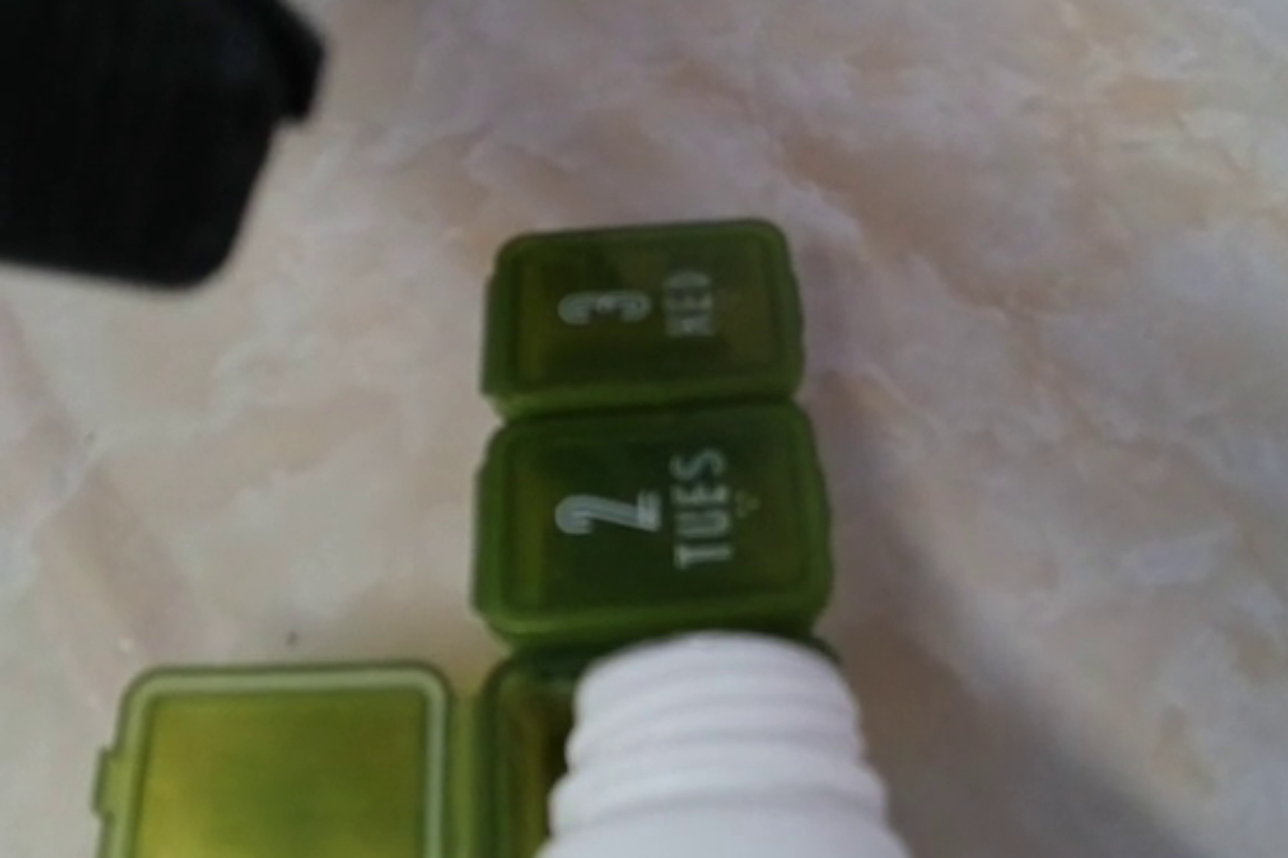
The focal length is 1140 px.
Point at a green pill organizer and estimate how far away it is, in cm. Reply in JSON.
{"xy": [675, 314], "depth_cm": 14.6}
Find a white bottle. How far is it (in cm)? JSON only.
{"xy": [720, 785], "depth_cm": 8.4}
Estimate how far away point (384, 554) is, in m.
0.15
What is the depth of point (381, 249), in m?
0.19
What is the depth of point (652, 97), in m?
0.20
